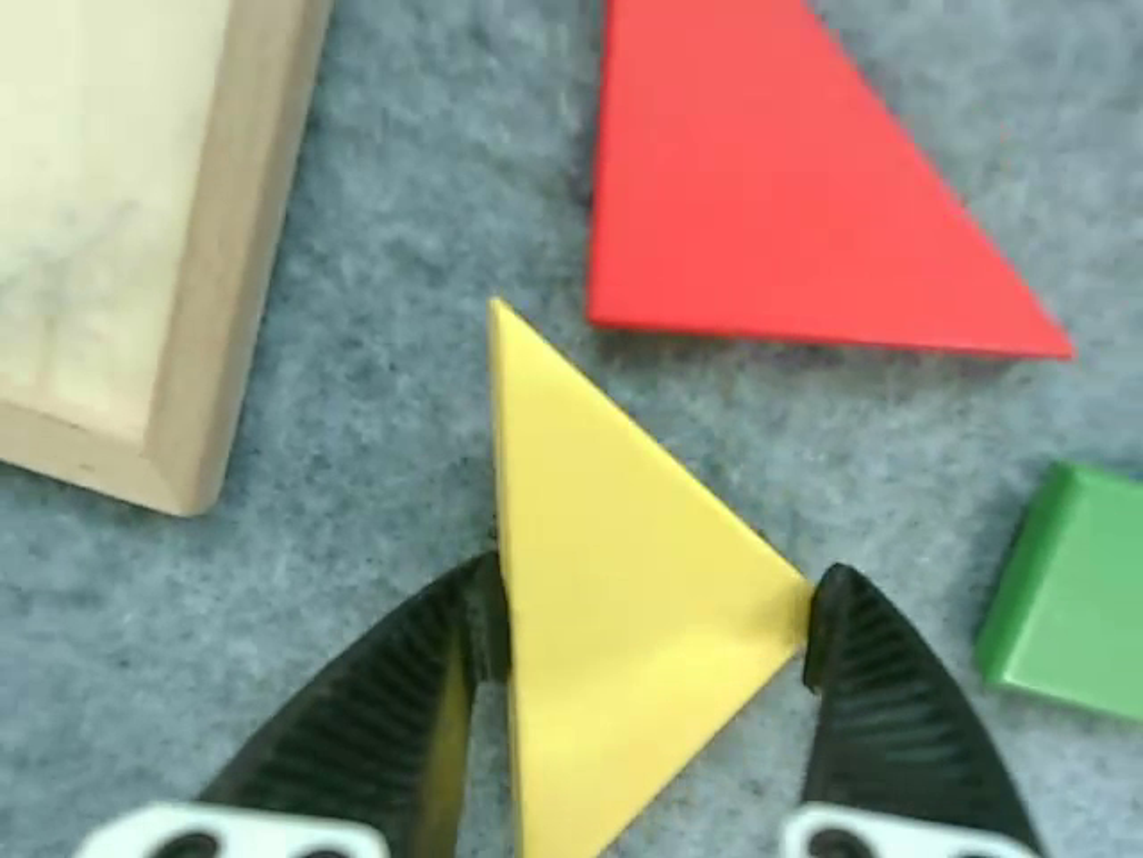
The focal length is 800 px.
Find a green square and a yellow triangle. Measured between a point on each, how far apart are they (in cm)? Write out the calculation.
Green square: at (1061, 635), depth ≈ 11.9 cm
Yellow triangle: at (652, 606), depth ≈ 11.1 cm
Gap across the image ≈ 6.1 cm
Depth gap = 11.9 - 11.1 = 0.8 cm
Total distance = sqrt(gap across the image^2 + depth gap^2) = sqrt(6.1^2 + 0.8^2) = 6.2 cm
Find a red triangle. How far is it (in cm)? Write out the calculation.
Pixel: (768, 204)
Edges: (828, 342), (848, 61)
Apparent size = sqrt((848 - 828)^2 + (342 - 61)^2) = 282 px
Physical size ≈ 3.6 cm
Depth = focal length * physical size / apparent size = 800 * 3.6 / 282 = 10.2 cm
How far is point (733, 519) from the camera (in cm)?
11.2
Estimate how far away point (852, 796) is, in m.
0.080
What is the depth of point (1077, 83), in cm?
11.1
